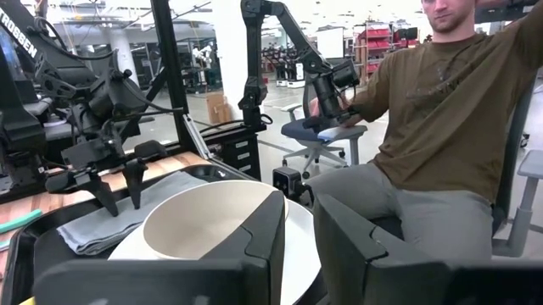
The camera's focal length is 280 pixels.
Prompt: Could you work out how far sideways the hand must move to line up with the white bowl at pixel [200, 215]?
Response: Left 115 mm

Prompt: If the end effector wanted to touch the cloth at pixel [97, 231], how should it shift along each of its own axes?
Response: Left 278 mm / down 194 mm / forward 250 mm

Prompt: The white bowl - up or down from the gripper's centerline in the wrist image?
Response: Down

